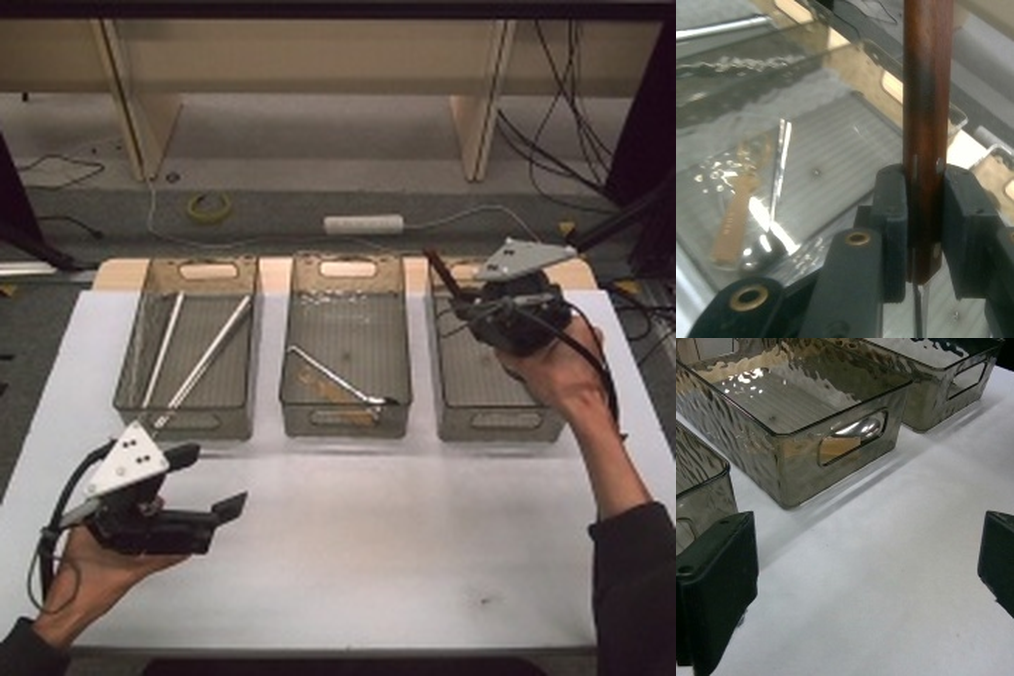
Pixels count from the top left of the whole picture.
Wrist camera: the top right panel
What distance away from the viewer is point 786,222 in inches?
11.32

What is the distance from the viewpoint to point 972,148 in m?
0.391

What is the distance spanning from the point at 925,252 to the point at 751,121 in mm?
271

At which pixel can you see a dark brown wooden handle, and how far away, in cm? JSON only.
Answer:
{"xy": [925, 85], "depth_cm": 8.1}

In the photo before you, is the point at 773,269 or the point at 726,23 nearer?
the point at 773,269

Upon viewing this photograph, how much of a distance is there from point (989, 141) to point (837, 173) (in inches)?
49.03

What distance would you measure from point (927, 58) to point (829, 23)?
12.91 inches

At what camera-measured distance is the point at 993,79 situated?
5.605ft

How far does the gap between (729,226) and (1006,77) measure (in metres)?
1.929

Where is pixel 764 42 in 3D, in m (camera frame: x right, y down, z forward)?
(-0.080, -0.128, 0.327)

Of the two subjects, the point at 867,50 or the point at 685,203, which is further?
the point at 867,50

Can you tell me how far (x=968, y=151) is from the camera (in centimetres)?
38.5

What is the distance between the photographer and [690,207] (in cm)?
28.6

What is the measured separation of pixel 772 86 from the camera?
12.14 inches

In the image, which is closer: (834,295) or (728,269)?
(834,295)

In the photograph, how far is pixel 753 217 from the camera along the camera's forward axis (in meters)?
0.287

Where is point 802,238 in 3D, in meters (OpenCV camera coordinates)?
(-0.037, 0.062, 0.280)

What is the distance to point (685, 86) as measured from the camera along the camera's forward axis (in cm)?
30.2
